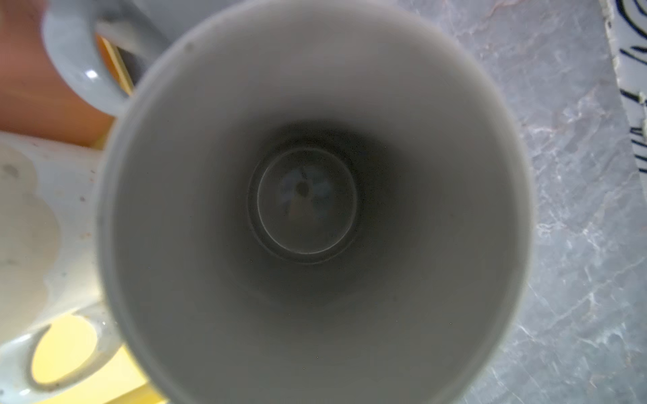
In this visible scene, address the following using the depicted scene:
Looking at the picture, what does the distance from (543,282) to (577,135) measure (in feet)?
0.330

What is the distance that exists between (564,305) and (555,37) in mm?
178

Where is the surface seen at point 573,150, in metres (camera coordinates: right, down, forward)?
(0.182, -0.033, 0.160)

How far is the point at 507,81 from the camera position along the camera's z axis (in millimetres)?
157

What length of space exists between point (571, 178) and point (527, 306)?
92 millimetres

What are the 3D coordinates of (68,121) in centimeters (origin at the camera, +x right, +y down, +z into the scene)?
(-14.2, -4.3, 13.0)

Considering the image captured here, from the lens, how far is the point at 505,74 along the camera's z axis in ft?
0.515

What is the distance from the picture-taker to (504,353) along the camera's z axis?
6.45 inches

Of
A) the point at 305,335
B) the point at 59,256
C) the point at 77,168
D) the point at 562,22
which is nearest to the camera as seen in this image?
the point at 305,335

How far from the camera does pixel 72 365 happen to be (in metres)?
0.156

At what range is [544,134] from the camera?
0.522 ft

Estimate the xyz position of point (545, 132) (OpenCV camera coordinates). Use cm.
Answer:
(16.1, -4.5, 15.9)

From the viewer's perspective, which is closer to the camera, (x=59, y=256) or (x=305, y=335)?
(x=305, y=335)

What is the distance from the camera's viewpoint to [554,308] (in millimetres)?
163

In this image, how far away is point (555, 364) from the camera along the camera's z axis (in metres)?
0.165

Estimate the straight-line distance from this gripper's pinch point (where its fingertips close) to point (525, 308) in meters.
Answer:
0.168

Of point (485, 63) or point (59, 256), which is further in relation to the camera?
point (485, 63)

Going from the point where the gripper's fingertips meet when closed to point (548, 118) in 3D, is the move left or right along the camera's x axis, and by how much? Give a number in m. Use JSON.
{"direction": "right", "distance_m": 0.164}

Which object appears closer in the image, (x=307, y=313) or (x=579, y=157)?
(x=307, y=313)

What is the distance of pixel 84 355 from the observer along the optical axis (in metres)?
0.156

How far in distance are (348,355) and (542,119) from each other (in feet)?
0.664

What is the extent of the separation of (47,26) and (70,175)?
0.062m

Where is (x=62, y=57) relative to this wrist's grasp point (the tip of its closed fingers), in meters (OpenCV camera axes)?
(-0.086, -0.097, -0.017)

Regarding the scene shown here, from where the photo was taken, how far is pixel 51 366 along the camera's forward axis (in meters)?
0.156

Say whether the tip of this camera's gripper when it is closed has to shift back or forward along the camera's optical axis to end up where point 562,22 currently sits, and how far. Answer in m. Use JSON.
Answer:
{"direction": "forward", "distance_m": 0.062}

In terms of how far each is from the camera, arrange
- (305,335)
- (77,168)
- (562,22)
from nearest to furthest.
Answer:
(305,335), (77,168), (562,22)

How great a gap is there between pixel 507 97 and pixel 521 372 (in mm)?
186
